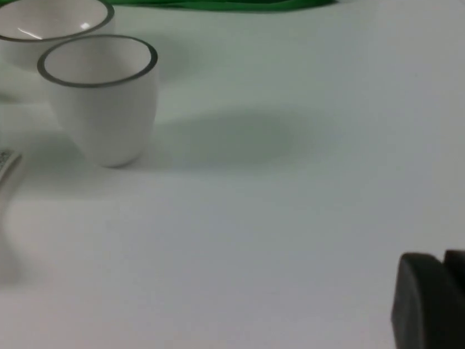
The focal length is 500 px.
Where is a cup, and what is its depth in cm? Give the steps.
Pixel: (97, 69)
Endpoints: (97, 35), (97, 163)
Size in the image = 163 - 35 = 128 px
True size ~ 9.4 cm
Depth = focal length * true size / size in the image = 500 * 9.4 / 128 = 36.7 cm
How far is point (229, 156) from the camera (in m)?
0.389
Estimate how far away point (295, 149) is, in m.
0.398
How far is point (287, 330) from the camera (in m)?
0.267
